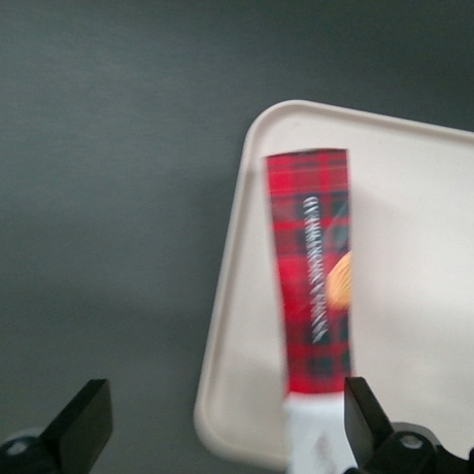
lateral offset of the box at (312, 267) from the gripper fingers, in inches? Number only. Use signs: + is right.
1.6
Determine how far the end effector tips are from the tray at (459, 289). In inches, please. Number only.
8.1
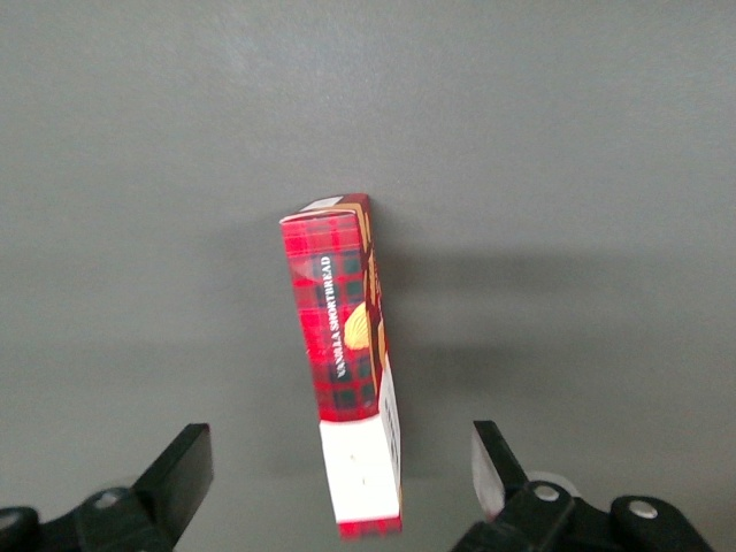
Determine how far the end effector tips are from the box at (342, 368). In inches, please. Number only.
3.2
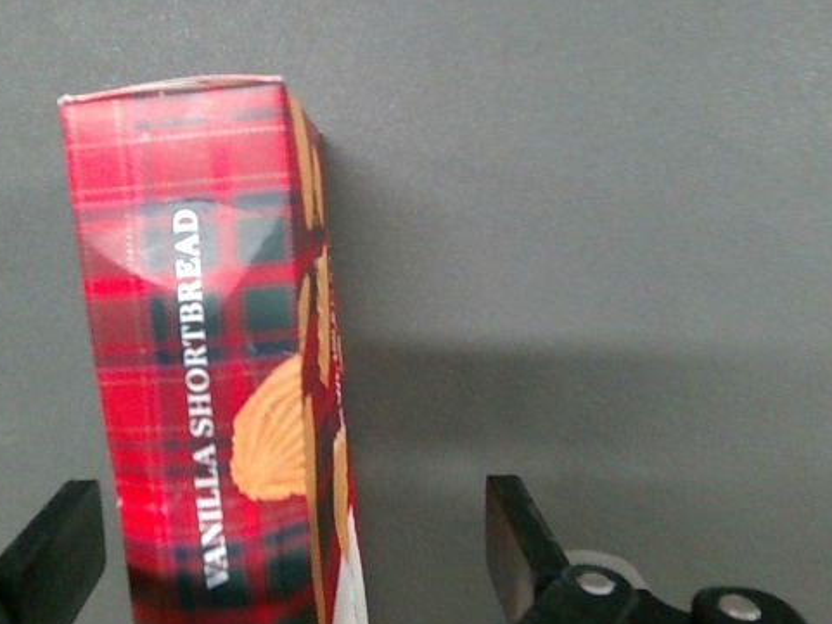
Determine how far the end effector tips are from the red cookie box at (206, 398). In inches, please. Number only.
2.3
